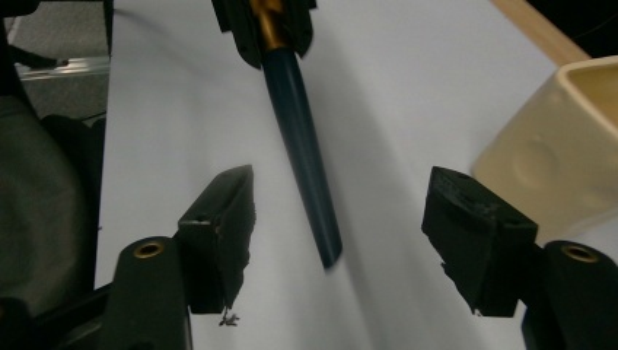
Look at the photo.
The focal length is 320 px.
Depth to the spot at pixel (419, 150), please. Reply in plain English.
Estimated at 292 mm.
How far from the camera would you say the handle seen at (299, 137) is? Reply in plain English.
Looks like 128 mm.
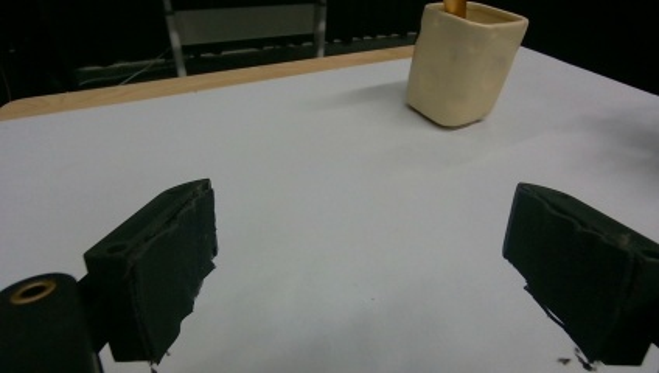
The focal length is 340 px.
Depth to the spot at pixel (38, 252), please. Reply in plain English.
Estimated at 215 mm.
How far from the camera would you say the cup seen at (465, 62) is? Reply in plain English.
Looks like 323 mm.
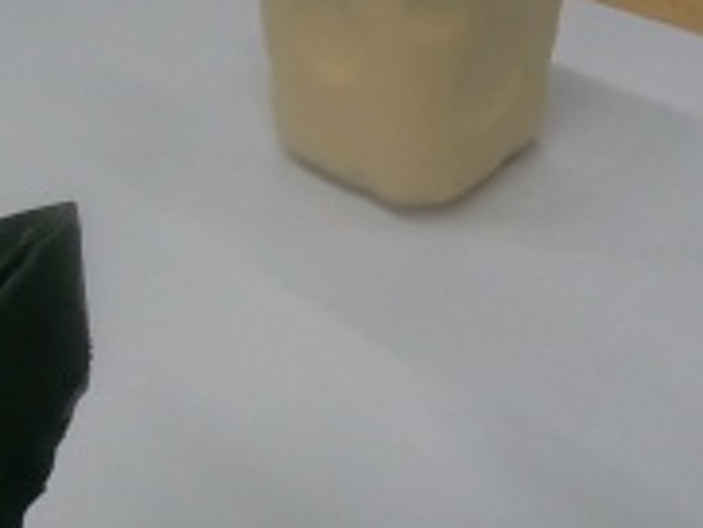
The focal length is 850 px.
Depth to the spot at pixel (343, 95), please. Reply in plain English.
Estimated at 270 mm.
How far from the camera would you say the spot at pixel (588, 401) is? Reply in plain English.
Looks like 231 mm.
